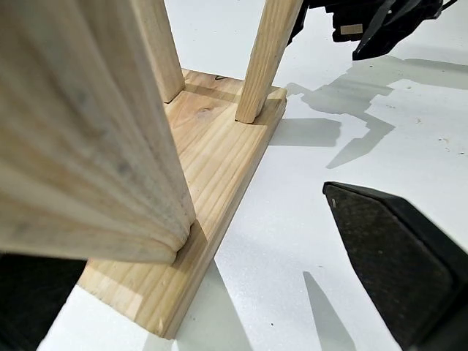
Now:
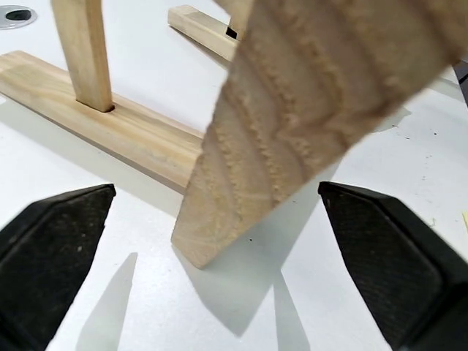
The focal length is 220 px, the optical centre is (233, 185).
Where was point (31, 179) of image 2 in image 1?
hidden
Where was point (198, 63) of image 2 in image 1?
hidden
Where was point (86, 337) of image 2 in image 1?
out of view
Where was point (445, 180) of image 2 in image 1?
out of view
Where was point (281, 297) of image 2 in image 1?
out of view
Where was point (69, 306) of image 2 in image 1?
on the gripper
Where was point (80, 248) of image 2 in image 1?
on the gripper
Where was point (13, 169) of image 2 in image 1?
hidden
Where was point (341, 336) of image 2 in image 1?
out of view
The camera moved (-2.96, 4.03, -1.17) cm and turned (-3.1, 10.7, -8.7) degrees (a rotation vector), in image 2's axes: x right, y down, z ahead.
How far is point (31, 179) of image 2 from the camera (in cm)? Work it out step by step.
Match in image 1: hidden, so can't triangulate
Estimated depth ≈ 14.2 cm
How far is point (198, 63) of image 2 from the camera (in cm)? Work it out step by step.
Match in image 1: hidden, so can't triangulate
Estimated depth ≈ 26.4 cm
